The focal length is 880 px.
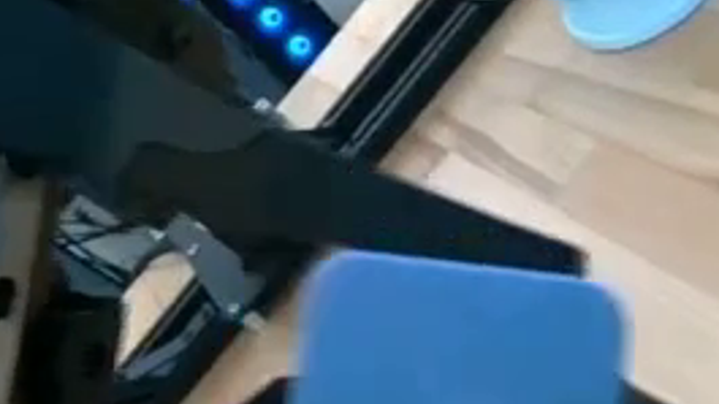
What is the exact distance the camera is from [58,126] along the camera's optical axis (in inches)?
4.38

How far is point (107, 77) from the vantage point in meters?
0.110

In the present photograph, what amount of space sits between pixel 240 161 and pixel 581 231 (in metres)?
0.380

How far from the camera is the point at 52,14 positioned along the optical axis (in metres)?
0.107

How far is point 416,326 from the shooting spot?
0.077 metres

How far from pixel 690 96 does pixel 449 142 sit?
0.557 ft

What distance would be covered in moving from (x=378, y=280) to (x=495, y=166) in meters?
0.476

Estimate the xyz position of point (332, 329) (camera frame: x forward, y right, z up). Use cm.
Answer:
(7.7, -0.2, -1.1)

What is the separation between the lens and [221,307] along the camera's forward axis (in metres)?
0.619

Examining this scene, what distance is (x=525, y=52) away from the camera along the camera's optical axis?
591mm

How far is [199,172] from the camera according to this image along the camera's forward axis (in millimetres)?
109

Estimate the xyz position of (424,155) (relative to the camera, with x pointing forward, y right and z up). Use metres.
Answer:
(0.601, 0.044, 0.030)

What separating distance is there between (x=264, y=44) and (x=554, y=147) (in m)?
2.024

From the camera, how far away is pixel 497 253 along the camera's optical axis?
3.92 inches

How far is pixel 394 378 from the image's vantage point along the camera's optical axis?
0.251ft

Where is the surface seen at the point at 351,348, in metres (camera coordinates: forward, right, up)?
(0.077, -0.001, -0.013)

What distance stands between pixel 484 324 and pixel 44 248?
0.278ft
